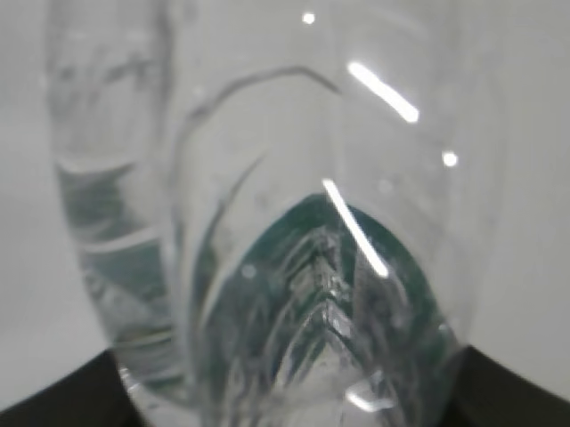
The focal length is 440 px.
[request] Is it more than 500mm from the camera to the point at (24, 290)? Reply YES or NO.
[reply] NO.
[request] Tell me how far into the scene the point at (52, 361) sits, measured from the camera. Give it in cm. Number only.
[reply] 33.7
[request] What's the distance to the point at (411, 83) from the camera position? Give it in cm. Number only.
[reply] 35.7
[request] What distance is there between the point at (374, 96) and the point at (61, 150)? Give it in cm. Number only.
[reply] 24.0
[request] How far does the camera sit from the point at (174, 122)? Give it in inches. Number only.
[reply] 12.9
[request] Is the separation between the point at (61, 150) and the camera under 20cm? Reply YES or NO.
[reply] NO.
